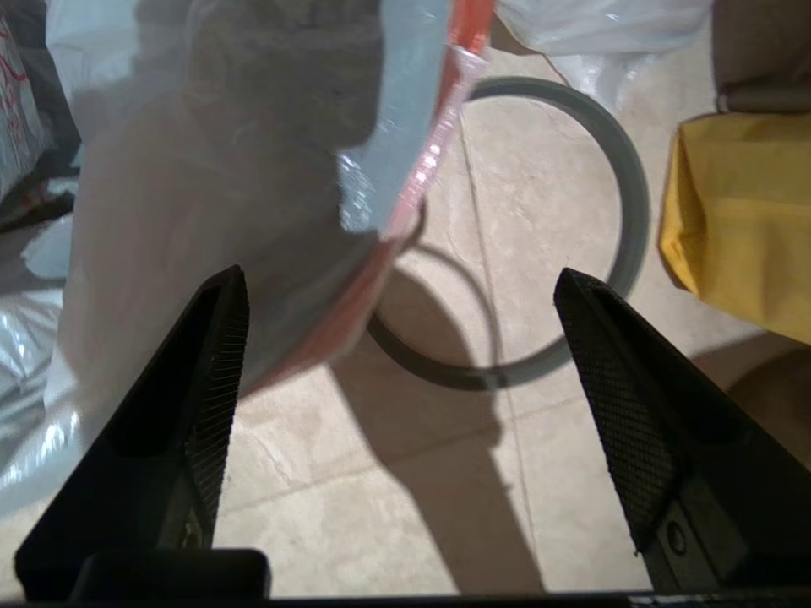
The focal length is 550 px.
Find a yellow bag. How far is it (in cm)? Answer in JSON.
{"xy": [781, 229], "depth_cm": 36.3}
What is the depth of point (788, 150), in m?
0.35
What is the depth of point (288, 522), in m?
0.50
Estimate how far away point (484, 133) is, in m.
0.42
